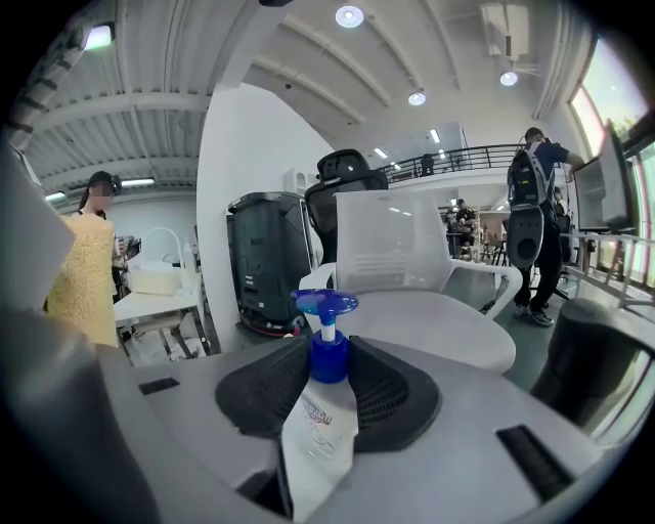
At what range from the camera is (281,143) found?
221.7 centimetres

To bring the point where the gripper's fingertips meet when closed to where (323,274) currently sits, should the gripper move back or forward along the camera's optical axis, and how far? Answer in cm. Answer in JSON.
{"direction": "forward", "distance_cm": 30.0}

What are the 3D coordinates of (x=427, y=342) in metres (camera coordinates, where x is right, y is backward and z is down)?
(0.225, -0.297, 0.183)

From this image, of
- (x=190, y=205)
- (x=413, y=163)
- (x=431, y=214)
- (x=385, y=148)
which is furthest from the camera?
(x=385, y=148)

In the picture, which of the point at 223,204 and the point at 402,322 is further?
the point at 223,204

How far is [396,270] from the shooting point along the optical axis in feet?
1.99

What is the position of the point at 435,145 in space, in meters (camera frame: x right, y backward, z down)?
(3.809, -4.116, -4.166)

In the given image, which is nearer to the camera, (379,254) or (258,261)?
(379,254)

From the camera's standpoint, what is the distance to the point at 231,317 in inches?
47.43

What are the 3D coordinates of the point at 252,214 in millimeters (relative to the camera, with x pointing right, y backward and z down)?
(-539, -1006, -338)

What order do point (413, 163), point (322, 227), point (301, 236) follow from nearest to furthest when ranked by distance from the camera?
point (322, 227) < point (301, 236) < point (413, 163)

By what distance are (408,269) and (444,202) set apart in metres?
5.55

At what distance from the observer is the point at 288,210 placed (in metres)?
1.04

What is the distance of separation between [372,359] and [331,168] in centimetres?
86.2

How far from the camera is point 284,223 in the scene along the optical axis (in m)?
1.02

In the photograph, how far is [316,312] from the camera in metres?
0.09

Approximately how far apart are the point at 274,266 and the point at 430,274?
0.90 m

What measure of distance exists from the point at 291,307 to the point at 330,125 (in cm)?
664.9

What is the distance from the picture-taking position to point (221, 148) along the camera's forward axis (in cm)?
100.2

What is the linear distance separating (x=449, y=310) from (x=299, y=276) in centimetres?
94.3

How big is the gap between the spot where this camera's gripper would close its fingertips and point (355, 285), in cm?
51.6

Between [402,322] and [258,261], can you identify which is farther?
[258,261]

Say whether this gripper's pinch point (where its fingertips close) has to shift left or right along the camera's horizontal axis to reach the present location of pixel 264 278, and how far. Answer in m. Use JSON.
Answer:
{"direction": "left", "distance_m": 0.435}

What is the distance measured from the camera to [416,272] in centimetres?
59.3

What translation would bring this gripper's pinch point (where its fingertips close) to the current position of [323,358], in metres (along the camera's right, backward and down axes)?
(0.004, 0.013, 0.011)

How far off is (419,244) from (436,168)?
17.806ft

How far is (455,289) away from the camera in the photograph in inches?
20.70
